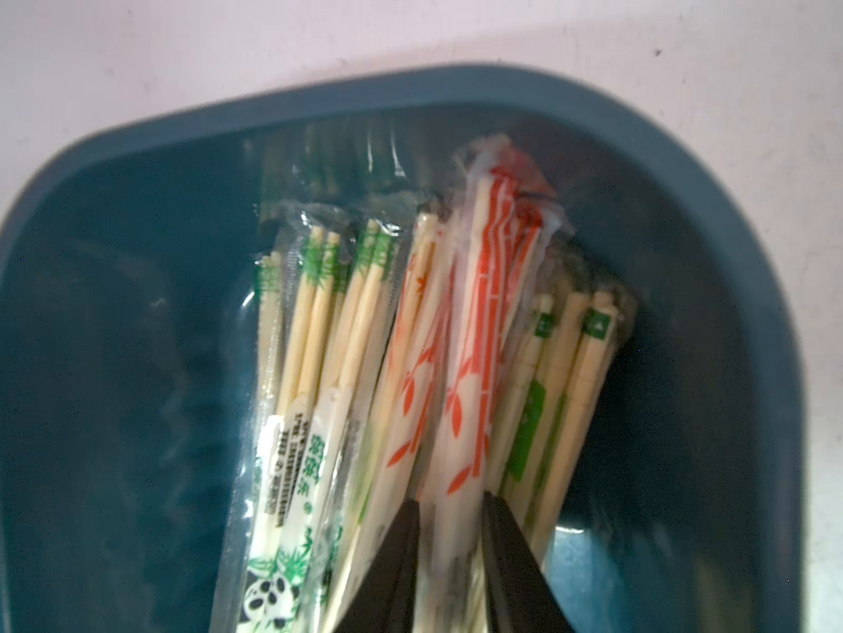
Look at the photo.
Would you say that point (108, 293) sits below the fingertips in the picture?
no
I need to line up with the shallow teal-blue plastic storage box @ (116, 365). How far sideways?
left 10.8 centimeters
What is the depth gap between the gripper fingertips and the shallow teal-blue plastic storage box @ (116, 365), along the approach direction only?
2.9 centimeters
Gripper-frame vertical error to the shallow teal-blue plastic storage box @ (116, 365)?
up 2.6 centimeters
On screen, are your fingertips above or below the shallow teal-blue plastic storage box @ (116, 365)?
below
